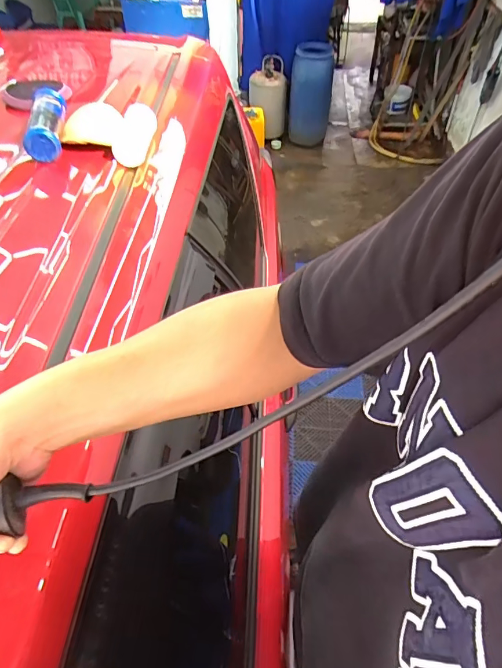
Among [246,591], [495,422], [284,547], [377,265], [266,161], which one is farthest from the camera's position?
[266,161]

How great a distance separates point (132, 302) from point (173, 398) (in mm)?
1978

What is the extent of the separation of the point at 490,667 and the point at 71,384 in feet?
0.918

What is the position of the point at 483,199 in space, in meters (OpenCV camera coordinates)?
(0.112, -0.065, 0.204)

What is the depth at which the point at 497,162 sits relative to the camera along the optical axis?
0.200 m

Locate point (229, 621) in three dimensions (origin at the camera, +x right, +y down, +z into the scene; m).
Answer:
(-0.044, 0.584, 0.860)

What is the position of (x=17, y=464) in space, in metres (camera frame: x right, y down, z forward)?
(-0.163, 0.091, 0.295)

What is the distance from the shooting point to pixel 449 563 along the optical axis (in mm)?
241

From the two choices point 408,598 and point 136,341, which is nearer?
point 408,598

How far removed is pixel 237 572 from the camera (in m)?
0.919

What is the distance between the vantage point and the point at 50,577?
77.1 centimetres

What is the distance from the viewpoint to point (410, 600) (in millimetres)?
264

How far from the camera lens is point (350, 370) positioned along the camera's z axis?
24.8cm

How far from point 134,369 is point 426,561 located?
0.767 ft

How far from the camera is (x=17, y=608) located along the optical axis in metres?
0.731

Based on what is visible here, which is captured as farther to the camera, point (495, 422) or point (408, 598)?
point (408, 598)

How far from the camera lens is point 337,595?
0.352 m

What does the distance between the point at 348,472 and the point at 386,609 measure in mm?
126

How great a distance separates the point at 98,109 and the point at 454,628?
1.022m

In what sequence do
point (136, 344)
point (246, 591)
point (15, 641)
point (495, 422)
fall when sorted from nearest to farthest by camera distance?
point (495, 422) → point (136, 344) → point (15, 641) → point (246, 591)

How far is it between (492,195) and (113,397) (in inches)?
10.66

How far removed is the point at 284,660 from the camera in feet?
3.946

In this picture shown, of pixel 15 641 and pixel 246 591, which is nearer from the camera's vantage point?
pixel 15 641
